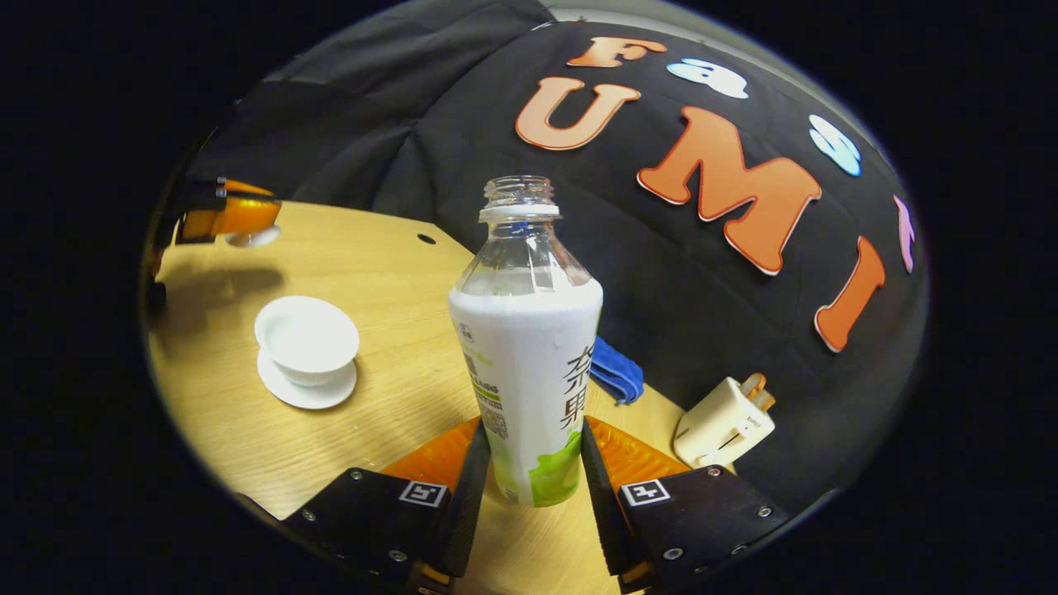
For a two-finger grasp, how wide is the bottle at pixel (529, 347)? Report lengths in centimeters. 4.7 cm
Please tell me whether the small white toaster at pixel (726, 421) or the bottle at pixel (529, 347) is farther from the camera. the small white toaster
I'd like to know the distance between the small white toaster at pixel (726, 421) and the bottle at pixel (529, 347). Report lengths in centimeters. 41.6 cm
